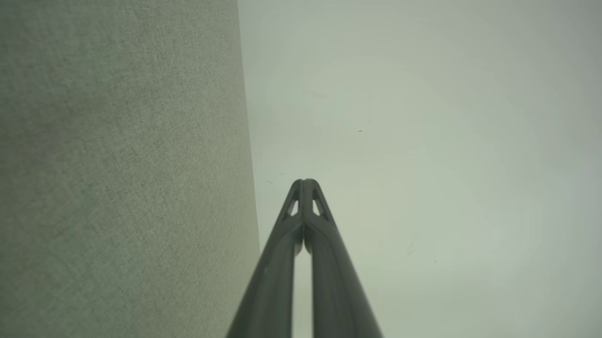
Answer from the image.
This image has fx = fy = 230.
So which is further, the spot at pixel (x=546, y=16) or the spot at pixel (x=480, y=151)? The spot at pixel (x=480, y=151)
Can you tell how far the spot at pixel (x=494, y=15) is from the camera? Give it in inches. Around 16.0in
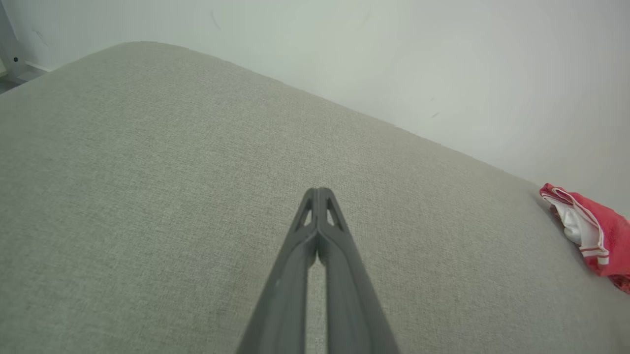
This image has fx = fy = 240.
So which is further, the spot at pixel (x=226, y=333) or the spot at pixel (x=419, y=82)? The spot at pixel (x=419, y=82)
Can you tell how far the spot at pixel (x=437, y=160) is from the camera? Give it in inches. Around 15.5in
